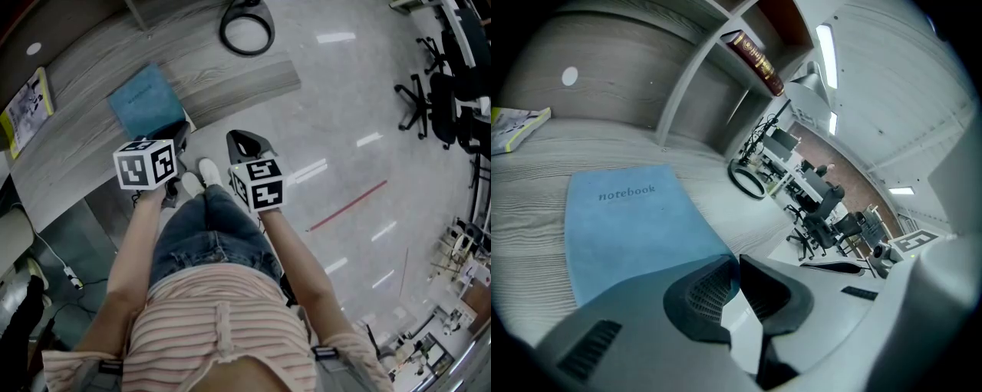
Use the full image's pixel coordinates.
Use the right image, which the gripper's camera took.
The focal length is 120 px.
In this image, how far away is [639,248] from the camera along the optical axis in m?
0.109

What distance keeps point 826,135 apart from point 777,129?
9.087 feet

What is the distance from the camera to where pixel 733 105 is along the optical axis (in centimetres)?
38.8

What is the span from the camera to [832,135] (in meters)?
3.081

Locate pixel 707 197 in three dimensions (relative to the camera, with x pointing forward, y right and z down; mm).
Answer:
(216, -53, -1)

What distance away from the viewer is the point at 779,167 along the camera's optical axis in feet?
9.733

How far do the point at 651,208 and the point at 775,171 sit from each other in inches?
128.49

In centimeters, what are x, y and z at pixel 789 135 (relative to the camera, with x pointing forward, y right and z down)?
(208.9, 109.3, -127.1)

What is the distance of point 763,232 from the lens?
235 millimetres

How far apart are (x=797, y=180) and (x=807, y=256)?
1.327 m

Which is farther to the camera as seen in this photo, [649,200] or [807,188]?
[807,188]

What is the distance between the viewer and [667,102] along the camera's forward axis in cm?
22.2

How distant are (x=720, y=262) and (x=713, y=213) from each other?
109 millimetres

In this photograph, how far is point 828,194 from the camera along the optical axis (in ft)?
4.376

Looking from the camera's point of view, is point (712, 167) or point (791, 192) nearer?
point (712, 167)

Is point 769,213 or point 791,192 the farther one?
point 791,192

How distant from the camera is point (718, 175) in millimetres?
305
